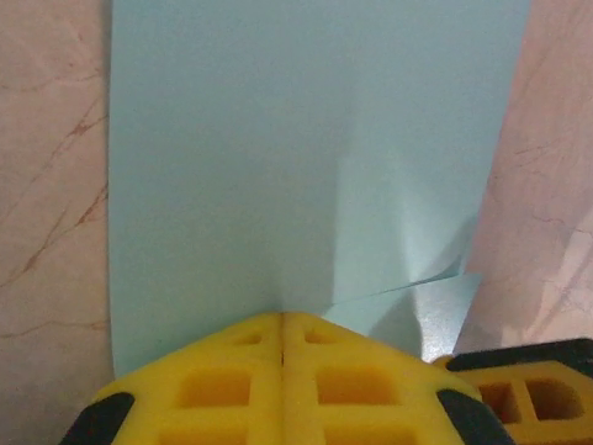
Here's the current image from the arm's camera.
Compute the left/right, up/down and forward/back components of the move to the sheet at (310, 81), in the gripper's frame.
Right by 0.5 centimeters, up by 4.8 centimeters, forward by 1.1 centimeters
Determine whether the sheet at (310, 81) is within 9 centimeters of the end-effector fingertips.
Yep
